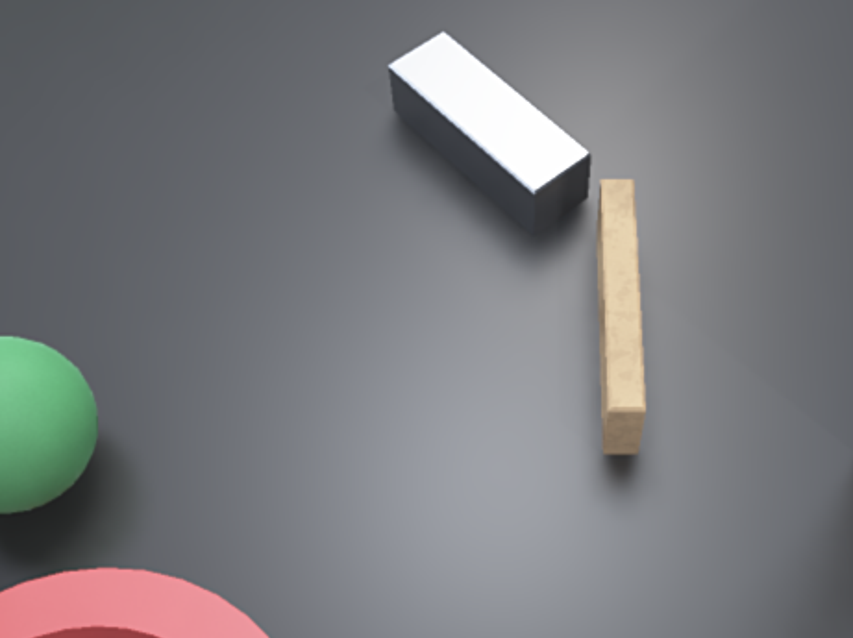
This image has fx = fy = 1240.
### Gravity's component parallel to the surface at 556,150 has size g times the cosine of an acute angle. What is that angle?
roughly 90°

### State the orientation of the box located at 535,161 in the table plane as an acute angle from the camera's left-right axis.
roughly 51°

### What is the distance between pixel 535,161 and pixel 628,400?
roughly 8.2 cm

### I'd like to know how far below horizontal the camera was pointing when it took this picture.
roughly 56°

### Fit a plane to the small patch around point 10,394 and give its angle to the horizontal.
roughly 25°

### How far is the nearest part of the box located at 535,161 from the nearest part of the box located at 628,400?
roughly 1.0 cm

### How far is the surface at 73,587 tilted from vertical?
roughly 90°

